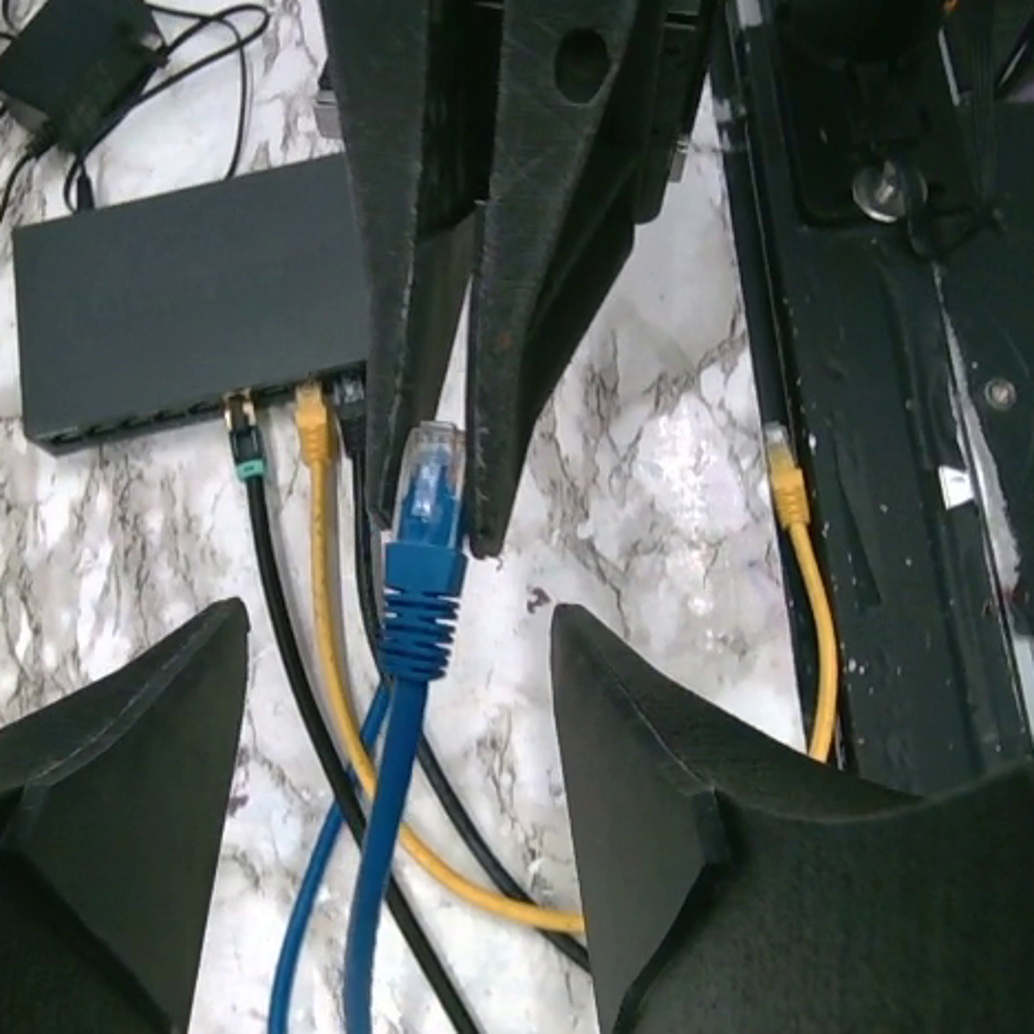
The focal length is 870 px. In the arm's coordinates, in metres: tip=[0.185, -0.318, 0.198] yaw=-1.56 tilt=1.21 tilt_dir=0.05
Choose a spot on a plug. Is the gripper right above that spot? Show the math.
Plug: pixel (424, 477)
Spot straight below the gripper: (398, 624)
Gap right in the image ≈ 0.006 m
Gap up in the image ≈ 0.024 m
Image right, in the arm's axes = (cos(yaw), sin(yaw)) = (cos(-1.56), sin(-1.56)) = (0.011, -1.000)
Image up, in the arm's axes = (-sin(yaw), cos(yaw)) = (1.000, 0.011)
Move = gap right × image right + gap up × image up = 0.006 × (0.011, -1.000) + 0.024 × (1.000, 0.011) = (0.024, -0.006) m
Target = tip + move = (0.185, -0.318) + (0.024, -0.006) = (0.209, -0.324) m
Length of the move = √(0.024² + (-0.006)²) = 0.025 m
Lined up (within 0.02 m)? 0.025 ≥ 0.02, so no
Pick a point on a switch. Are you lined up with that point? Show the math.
Switch: pixel (177, 296)
Spot straight below the gripper: (398, 624)
Gap right in the image ≈ -0.114 m
Gap up in the image ≈ 0.169 m
Image right, in the arm's axes = (cos(yaw), sin(yaw)) = (cos(-1.56), sin(-1.56)) = (0.011, -1.000)
Image up, in the arm's axes = (-sin(yaw), cos(yaw)) = (1.000, 0.011)
Move = gap right × image right + gap up × image up = -0.114 × (0.011, -1.000) + 0.169 × (1.000, 0.011) = (0.168, 0.116) m
Target = tip + move = (0.185, -0.318) + (0.168, 0.116) = (0.353, -0.202) m
Length of the move = √(0.168² + 0.116²) = 0.204 m
Lined up (within 0.02 m)? 0.204 ≥ 0.02, so no
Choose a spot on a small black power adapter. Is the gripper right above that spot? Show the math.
Small black power adapter: pixel (78, 67)
Spot straight below the gripper: (398, 624)
Gap right in the image ≈ -0.168 m
Gap up in the image ≈ 0.286 m
Image right, in the arm's axes = (cos(yaw), sin(yaw)) = (cos(-1.56), sin(-1.56)) = (0.011, -1.000)
Image up, in the arm's axes = (-sin(yaw), cos(yaw)) = (1.000, 0.011)
Move = gap right × image right + gap up × image up = -0.168 × (0.011, -1.000) + 0.286 × (1.000, 0.011) = (0.284, 0.171) m
Target = tip + move = (0.185, -0.318) + (0.284, 0.171) = (0.469, -0.147) m
Length of the move = √(0.284² + 0.171²) = 0.332 m
Lined up (within 0.02 m)? 0.332 ≥ 0.02, so no
